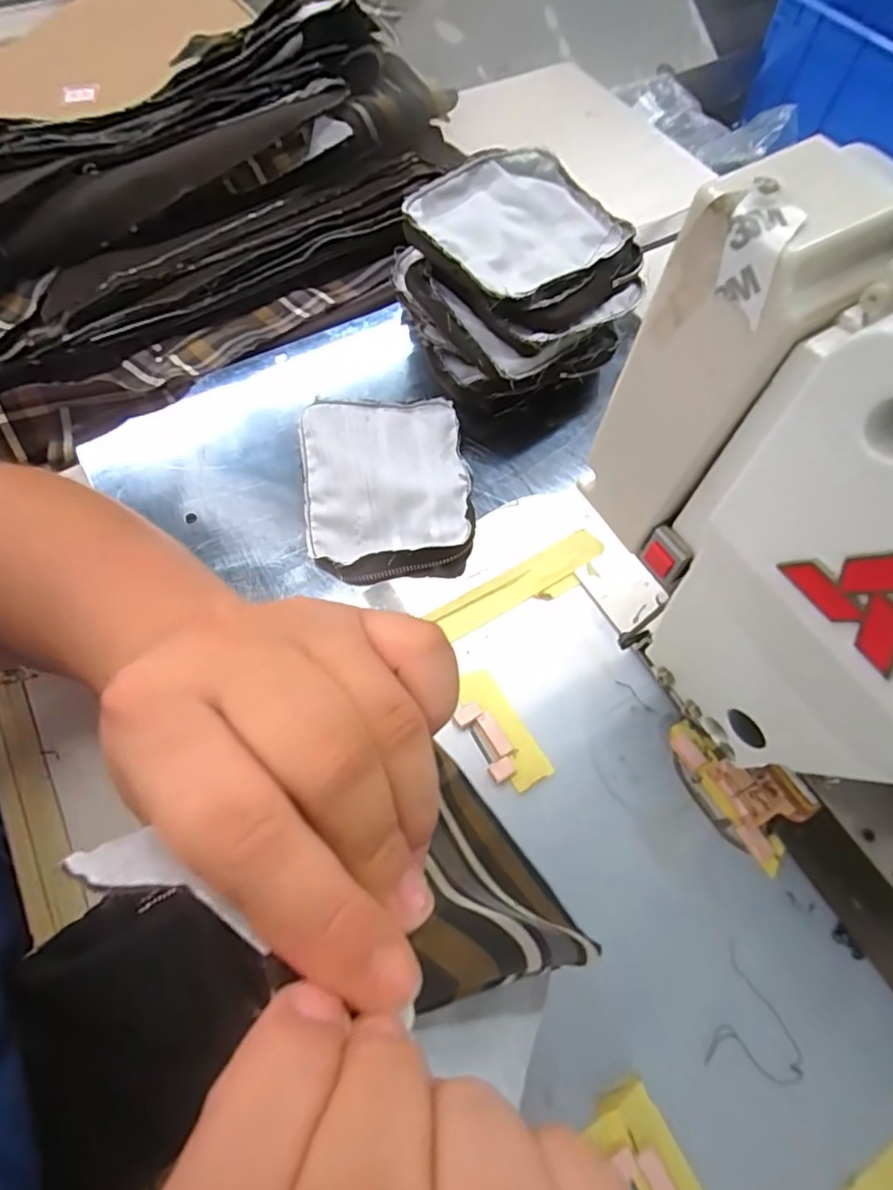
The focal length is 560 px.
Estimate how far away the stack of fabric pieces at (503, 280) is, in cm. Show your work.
Edge pixels: (500, 149), (500, 412)
Actual size: about 19.6 cm
Apparent size = 412 - 149 = 263 px
Depth = focal length * actual size / apparent size = 560 * 19.6 / 263 = 41.7 cm
